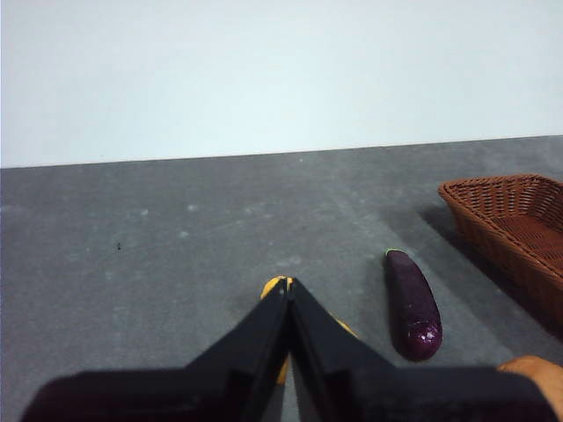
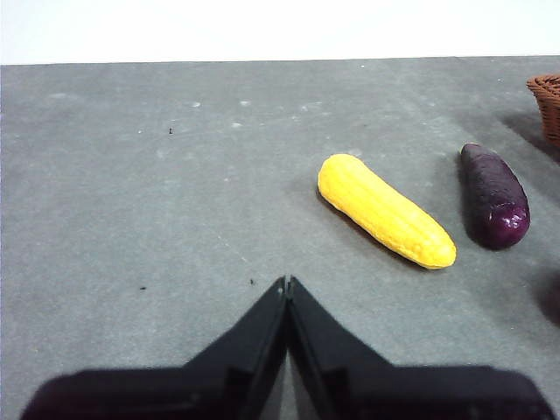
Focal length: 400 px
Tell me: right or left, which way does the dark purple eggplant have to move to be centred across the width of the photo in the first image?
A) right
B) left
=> B
